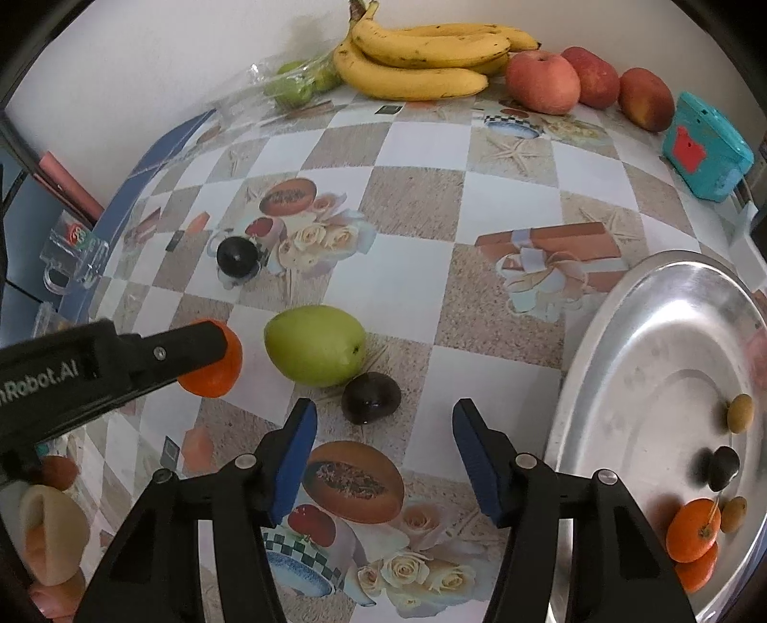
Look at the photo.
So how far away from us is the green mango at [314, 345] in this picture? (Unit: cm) approximately 11.9 cm
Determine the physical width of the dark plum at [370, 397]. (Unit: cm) approximately 2.7 cm
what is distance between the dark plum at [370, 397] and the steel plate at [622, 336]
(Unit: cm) approximately 12.6 cm
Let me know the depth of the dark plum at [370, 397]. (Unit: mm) approximately 119 mm
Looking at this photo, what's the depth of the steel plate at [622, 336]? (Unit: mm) approximately 109 mm
